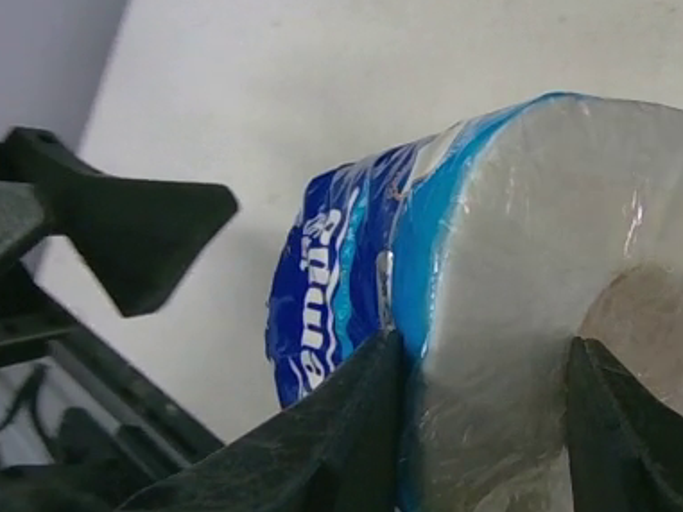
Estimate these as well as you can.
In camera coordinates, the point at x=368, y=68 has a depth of 43 cm.
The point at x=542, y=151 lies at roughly 13 cm from the camera.
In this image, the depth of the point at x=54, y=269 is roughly 67 cm.
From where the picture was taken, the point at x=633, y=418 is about 9 cm away.
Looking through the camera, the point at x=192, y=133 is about 56 cm away.
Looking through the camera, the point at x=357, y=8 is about 45 cm away.
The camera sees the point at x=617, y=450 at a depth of 9 cm.
